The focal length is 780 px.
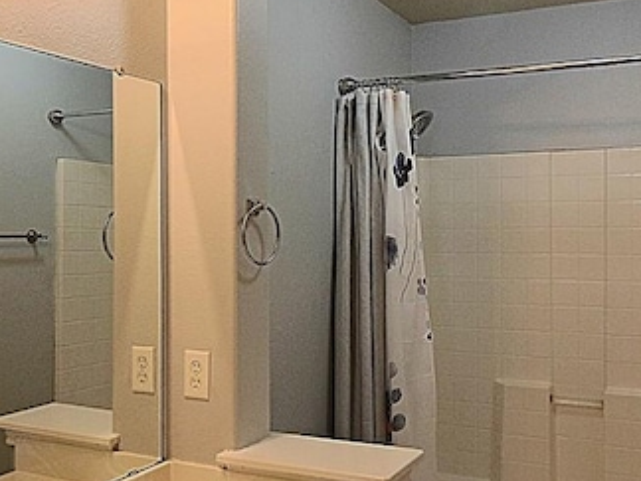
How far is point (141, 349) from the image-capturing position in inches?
74.1

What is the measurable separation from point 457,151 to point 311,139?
1060 mm

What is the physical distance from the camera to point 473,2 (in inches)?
136

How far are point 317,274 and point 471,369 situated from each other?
1066 millimetres

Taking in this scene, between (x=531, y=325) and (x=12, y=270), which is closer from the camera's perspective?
(x=12, y=270)

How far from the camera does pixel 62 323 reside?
1.69 meters

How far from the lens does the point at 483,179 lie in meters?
3.58

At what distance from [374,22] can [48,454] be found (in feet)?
7.84

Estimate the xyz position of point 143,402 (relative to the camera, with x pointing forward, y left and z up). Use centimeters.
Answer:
(187, 43, -39)

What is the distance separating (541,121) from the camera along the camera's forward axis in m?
3.53

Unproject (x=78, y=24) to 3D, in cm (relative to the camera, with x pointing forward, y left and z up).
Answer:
(167, 51, 45)

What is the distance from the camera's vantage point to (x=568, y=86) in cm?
348

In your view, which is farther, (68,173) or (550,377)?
(550,377)

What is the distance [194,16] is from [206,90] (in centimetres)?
18

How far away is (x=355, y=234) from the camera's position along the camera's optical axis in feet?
9.74

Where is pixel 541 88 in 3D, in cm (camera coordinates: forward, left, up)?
(353, -100, 69)

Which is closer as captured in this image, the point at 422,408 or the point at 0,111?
the point at 0,111

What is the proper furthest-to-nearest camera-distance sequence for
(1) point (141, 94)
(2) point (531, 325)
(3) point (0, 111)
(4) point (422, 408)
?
(2) point (531, 325), (4) point (422, 408), (1) point (141, 94), (3) point (0, 111)

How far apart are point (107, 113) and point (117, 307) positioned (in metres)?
0.45

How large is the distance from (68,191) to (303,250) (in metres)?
1.24

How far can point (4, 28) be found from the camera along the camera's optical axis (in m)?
1.50

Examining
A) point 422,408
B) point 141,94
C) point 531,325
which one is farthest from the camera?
point 531,325

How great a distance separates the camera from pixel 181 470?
74.2 inches
